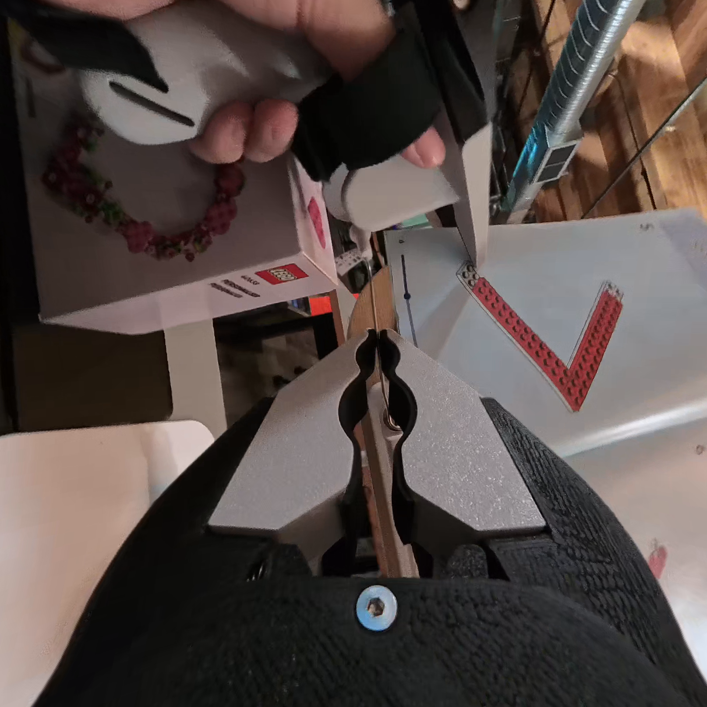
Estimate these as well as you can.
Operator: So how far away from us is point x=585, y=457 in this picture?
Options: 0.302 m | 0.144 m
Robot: 0.144 m
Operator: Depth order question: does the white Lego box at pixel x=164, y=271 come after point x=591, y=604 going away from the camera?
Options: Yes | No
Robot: Yes
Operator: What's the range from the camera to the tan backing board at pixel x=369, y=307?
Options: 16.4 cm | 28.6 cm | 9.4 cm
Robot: 16.4 cm
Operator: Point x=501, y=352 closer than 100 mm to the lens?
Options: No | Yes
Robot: No
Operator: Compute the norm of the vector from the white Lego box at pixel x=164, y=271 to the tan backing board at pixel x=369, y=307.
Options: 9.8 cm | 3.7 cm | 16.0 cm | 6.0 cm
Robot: 9.8 cm
